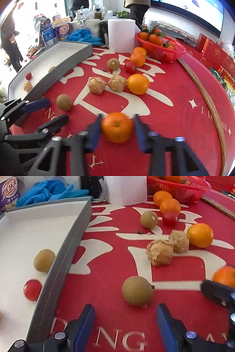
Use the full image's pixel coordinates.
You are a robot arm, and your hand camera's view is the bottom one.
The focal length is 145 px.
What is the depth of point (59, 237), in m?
0.20
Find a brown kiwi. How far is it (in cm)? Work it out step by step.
Position in the image: (137, 290)
Opposite edges: (122, 286), (152, 295)
Size in pixels = sqrt((152 - 122)^2 + (295 - 286)^2) = 31 px
Real size: about 2.7 cm
Distance = focal length * real size / size in pixels = 145 * 2.7 / 31 = 12.6 cm
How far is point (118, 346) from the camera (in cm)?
10.7
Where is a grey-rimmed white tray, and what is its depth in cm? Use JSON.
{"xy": [72, 242], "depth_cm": 15.8}
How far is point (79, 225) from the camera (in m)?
0.18
